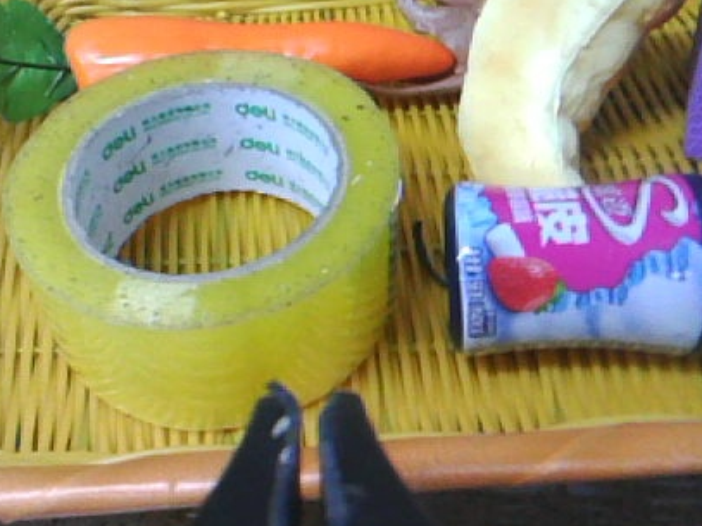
From the lens, the spot at (x=266, y=306) is about 8.1 in away.
The range from the camera to the spot at (x=247, y=42) is 12.0 in.
In this image, the depth of the spot at (x=342, y=43) is roughly 12.2 in.
From where the picture was taken, the spot at (x=409, y=11) is about 12.8 in away.
